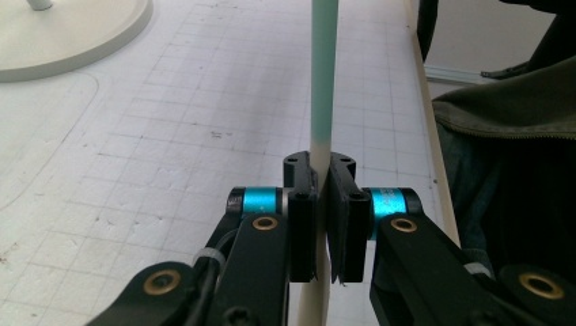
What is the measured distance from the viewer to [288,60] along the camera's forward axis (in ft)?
0.917

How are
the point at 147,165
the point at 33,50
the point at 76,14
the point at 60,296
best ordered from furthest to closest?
the point at 76,14 → the point at 33,50 → the point at 147,165 → the point at 60,296

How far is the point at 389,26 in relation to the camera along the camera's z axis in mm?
319

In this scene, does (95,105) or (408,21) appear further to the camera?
(408,21)

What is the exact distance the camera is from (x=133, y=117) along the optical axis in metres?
0.233

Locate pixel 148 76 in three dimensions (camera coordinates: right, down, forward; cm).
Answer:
(-12.4, -7.6, 26.2)

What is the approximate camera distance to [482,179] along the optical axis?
1.040ft

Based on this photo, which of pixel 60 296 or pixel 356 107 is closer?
pixel 60 296

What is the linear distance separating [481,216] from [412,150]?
133 millimetres

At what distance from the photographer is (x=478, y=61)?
1212 millimetres

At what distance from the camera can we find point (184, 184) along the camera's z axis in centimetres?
20.0

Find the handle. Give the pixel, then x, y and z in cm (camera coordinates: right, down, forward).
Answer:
[324, 82], at (1.1, -2.5, 9.2)

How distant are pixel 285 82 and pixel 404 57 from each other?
4.82 inches

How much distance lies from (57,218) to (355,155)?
7.91 inches

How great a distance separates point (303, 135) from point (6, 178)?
0.683ft

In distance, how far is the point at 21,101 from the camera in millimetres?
240

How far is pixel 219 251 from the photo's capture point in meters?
0.070

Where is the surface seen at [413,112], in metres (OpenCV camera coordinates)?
(0.104, -0.042, 0.245)
